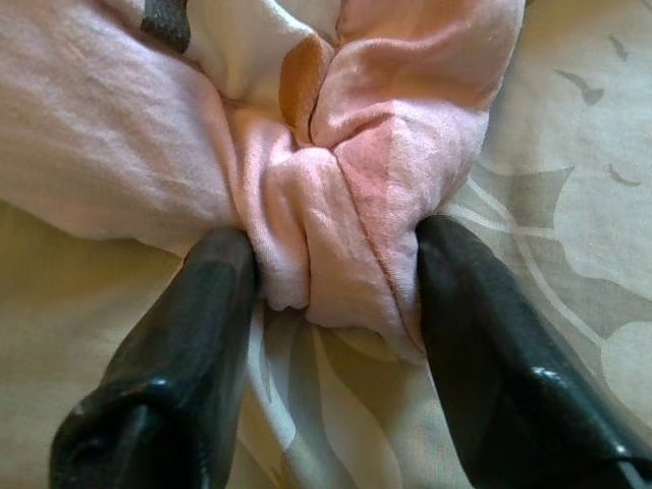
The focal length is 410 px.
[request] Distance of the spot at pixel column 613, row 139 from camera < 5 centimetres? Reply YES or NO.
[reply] NO
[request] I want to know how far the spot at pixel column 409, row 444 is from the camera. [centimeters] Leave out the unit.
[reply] 9.1
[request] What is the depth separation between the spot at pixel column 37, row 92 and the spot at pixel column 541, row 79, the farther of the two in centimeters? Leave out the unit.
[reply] 4.7
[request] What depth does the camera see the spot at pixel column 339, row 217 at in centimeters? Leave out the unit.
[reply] 8.3
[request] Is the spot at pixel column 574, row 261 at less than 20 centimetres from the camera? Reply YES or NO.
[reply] YES
